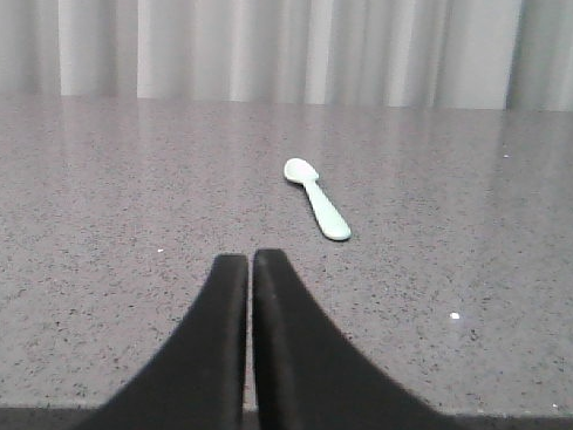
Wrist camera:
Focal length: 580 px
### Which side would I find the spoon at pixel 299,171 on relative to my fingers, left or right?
Right

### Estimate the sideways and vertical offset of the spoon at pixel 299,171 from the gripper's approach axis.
Right 6.0 cm, then down 16.0 cm

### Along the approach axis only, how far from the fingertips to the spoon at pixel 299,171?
41.5 cm

